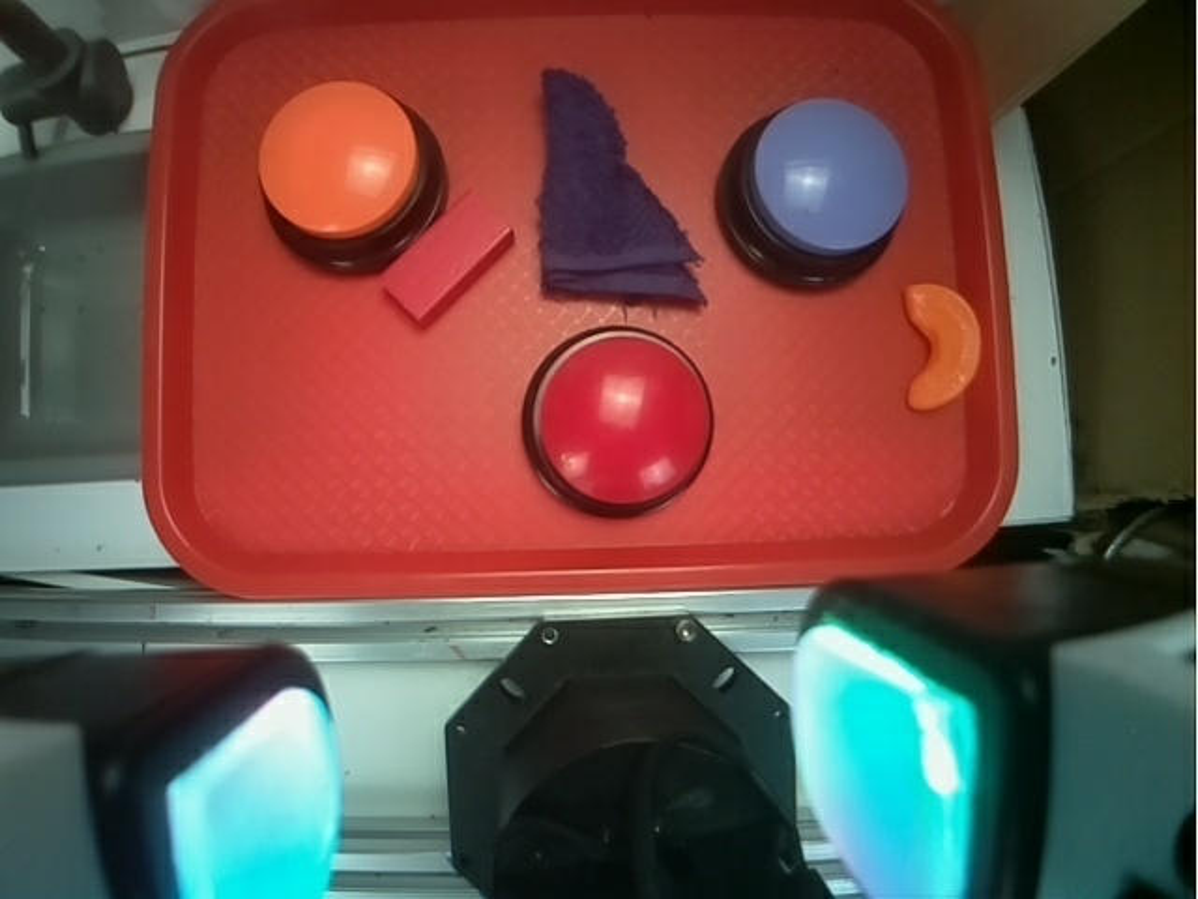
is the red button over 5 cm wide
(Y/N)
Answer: Y
